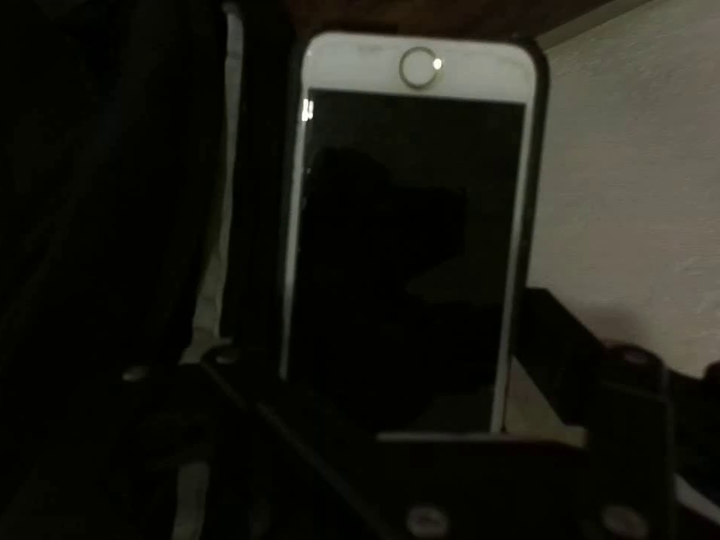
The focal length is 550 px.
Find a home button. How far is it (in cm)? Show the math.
Position in the image: (419, 68)
Endpoints: (403, 83), (434, 52)
Apparent size = sqrt((434 - 403)^2 + (83 - 52)^2) = 44 px
Real size: about 1.1 cm
Depth = focal length * real size / apparent size = 550 * 1.1 / 44 = 13.8 cm
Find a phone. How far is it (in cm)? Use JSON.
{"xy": [409, 247], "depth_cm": 15.0}
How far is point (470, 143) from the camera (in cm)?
14.4
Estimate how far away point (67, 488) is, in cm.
8.1
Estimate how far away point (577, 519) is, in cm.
7.3
